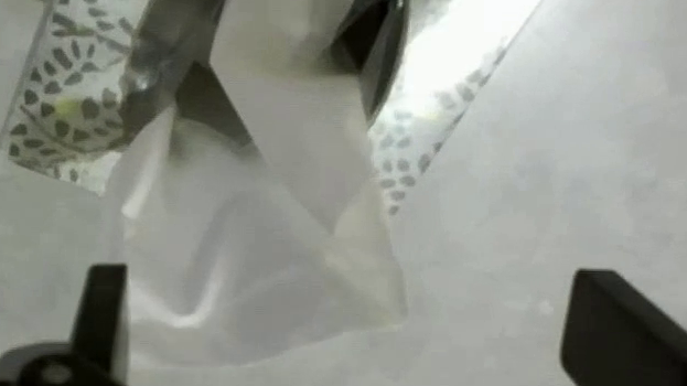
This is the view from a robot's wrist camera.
[request] does the spot at pixel [511, 232] sit closer to the lens than the spot at pixel [161, 330] does
(A) Yes (B) No
[reply] B
[request] Please report the distance between the lens and the spot at pixel [431, 235].
(A) 406 millimeters (B) 677 millimeters
[reply] A
[request] Between the spot at pixel [171, 74] and the spot at pixel [451, 373], how much farther out is the latter?
(A) 45 millimeters (B) 237 millimeters (C) 136 millimeters (D) 78 millimeters
[reply] B
[request] In this picture, how far from the camera is the spot at pixel [306, 263]?
(A) 177 millimeters (B) 1158 millimeters (C) 331 millimeters (D) 619 millimeters
[reply] A
[request] i need the depth for the spot at pixel [186, 248]
(A) 358 millimeters (B) 688 millimeters (C) 186 millimeters
[reply] C
